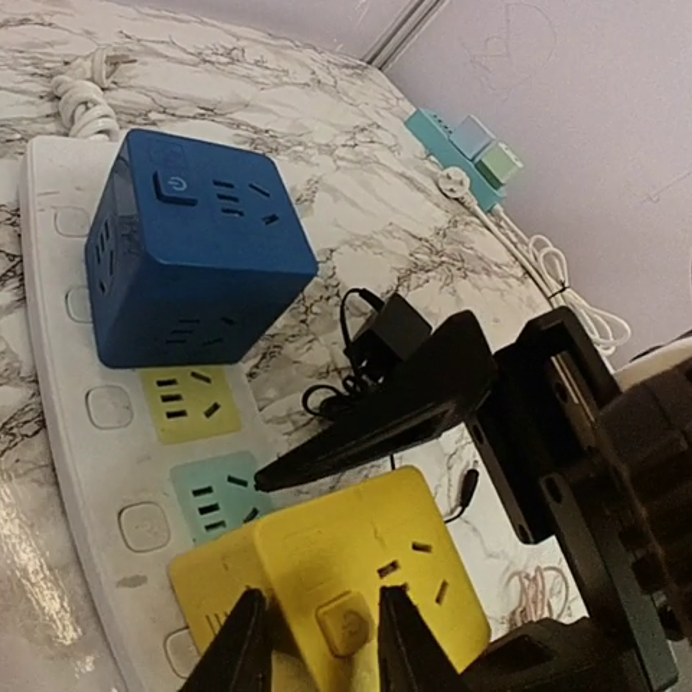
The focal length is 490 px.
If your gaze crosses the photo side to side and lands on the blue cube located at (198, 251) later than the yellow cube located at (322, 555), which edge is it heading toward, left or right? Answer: Left
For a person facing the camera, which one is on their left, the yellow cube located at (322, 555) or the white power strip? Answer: The yellow cube
